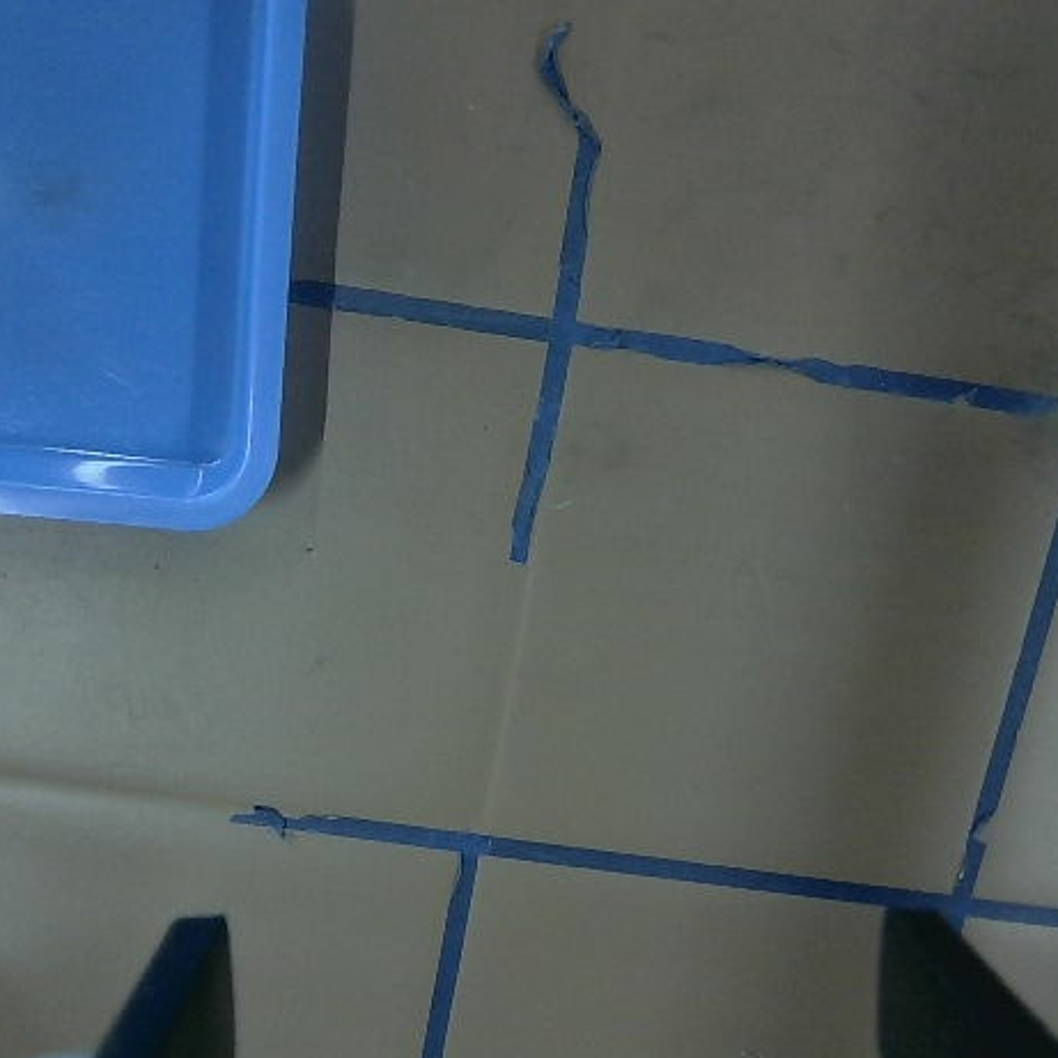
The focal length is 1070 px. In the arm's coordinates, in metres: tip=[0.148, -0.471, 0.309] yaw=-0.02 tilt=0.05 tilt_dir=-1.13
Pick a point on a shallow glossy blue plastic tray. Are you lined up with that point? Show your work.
Shallow glossy blue plastic tray: at (95, 377)
Spot straight below the gripper: (483, 570)
Offset right in the picture ≈ -0.164 m
Offset up in the picture ≈ 0.088 m
Picture right, in the arm's axes = (cos(yaw), sin(yaw)) = (cos(-0.02), sin(-0.02)) = (1.000, -0.020)
Picture up, in the arm's axes = (-sin(yaw), cos(yaw)) = (0.020, 1.000)
Move = offset right × picture right + offset up × picture up = -0.164 × (1.000, -0.020) + 0.088 × (0.020, 1.000) = (-0.162, 0.091) m
New position = tip + move = (0.148, -0.471) + (-0.162, 0.091) = (-0.014, -0.380) m
Length of the move = √((-0.162)² + 0.091²) = 0.186 m
Lined up (within 0.02 m)? 0.186 ≥ 0.02, so no
